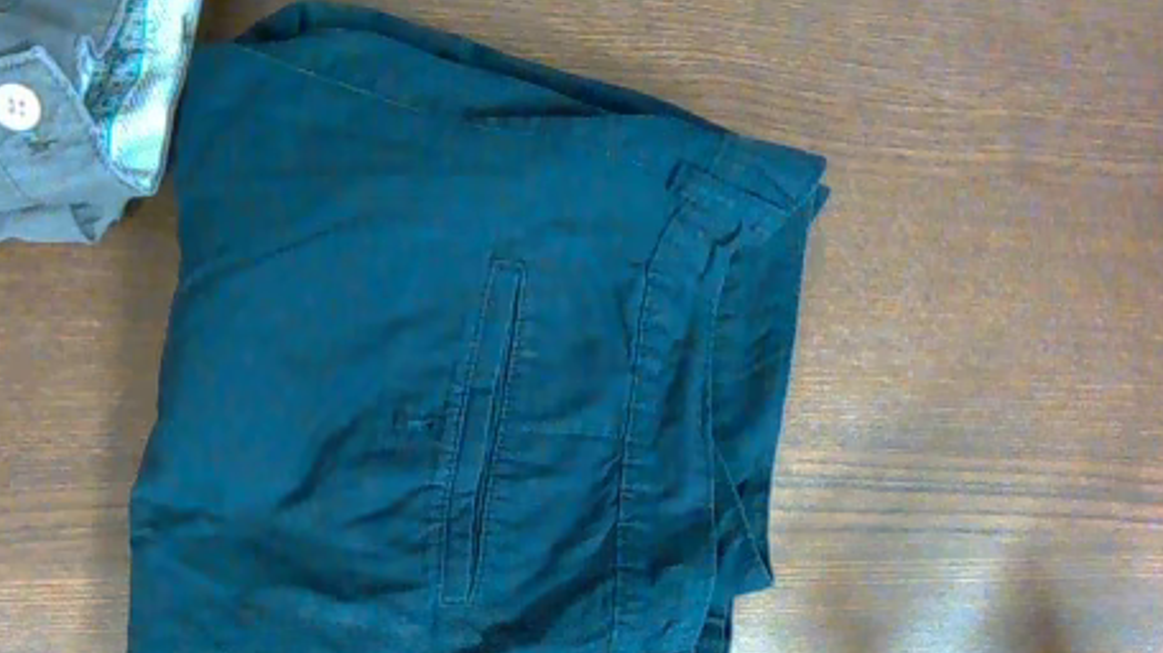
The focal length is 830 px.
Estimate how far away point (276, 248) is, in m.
0.30
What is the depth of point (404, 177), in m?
0.30
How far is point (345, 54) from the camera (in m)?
0.30
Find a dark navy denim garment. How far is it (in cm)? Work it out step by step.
Position in the image: (452, 493)
Edge pixels: (168, 354), (775, 429)
Size in pixels = √((775 − 168)² + (429 − 354)²) = 612 px
Actual size ≈ 24.9 cm
Distance from the camera = focal length × actual size / size in pixels = 830 × 24.9 / 612 = 33.8 cm
